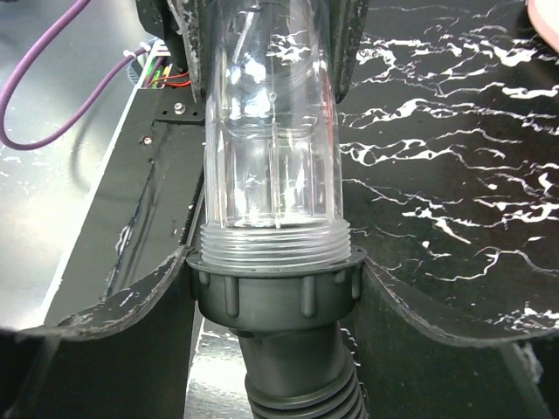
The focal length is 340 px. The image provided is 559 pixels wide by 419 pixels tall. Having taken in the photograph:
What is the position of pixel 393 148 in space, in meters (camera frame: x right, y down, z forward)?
(0.117, -0.068, 0.362)

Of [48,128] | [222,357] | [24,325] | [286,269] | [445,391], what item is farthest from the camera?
[48,128]

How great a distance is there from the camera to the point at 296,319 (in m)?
0.106

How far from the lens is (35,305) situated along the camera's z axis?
346 mm

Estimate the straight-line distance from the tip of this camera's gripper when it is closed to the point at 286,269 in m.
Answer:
0.044

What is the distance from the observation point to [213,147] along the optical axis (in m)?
0.116

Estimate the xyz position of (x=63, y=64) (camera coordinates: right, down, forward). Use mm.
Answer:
(-317, -215, 488)

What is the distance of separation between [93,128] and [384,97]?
1.186ft

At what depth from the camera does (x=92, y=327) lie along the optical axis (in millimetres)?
77

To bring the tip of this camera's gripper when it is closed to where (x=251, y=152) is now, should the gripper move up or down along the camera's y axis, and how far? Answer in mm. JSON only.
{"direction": "up", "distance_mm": 39}

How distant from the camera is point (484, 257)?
0.306m

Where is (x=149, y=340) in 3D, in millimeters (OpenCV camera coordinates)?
(-33, 31, 84)

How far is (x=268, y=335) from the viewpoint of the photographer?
111mm

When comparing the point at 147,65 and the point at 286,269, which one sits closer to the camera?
the point at 286,269

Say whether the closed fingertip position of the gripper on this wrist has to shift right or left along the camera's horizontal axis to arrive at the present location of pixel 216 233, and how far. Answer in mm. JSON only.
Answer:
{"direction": "left", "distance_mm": 21}

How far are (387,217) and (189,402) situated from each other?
9.66 inches

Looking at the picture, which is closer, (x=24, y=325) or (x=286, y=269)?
(x=286, y=269)

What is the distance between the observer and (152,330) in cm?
8.6

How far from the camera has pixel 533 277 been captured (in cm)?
29.4

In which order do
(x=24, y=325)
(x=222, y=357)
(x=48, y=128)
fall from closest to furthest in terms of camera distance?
(x=222, y=357) → (x=24, y=325) → (x=48, y=128)

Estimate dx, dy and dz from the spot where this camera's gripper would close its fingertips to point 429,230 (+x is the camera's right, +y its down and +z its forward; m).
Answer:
(0.140, -0.003, 0.173)

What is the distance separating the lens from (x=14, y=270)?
0.366 metres

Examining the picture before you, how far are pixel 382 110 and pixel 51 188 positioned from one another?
39.7 centimetres

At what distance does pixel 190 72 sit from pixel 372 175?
264 millimetres

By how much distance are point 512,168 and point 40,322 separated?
494mm

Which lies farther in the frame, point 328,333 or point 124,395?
point 328,333

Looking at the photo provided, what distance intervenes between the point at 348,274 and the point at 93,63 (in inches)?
20.55
